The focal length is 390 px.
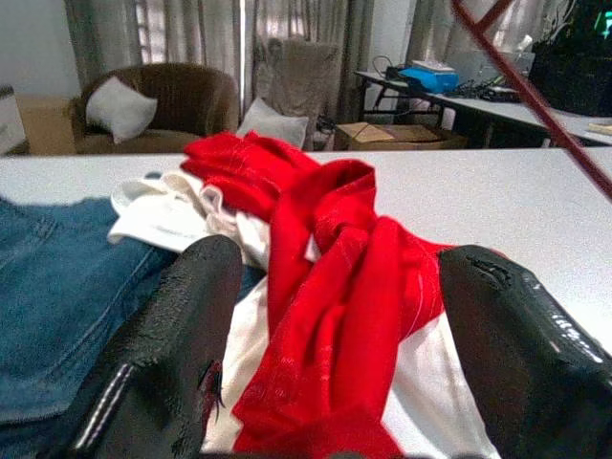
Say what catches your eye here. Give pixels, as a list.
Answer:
- armchair (158, 101)

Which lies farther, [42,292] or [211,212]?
[211,212]

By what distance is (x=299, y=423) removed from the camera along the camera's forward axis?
0.153m

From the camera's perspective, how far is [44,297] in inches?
9.86

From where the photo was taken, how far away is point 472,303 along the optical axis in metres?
0.083

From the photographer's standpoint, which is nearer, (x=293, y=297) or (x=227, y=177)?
(x=293, y=297)

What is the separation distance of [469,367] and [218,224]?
26.2cm

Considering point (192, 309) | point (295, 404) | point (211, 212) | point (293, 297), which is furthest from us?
point (211, 212)

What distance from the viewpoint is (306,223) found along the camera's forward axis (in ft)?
0.949

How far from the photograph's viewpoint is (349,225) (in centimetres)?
25.2

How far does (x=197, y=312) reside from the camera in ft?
0.226

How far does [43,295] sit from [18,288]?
0.069 ft

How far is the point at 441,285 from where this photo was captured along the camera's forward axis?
0.105 metres

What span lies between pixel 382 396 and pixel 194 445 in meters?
0.114

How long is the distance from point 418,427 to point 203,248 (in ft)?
0.605

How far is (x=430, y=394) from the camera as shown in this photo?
21.8 cm

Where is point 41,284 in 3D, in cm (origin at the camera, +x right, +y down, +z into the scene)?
(-18.2, 3.6, 26.1)

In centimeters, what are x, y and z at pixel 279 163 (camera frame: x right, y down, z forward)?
(-3.2, -7.0, 40.5)
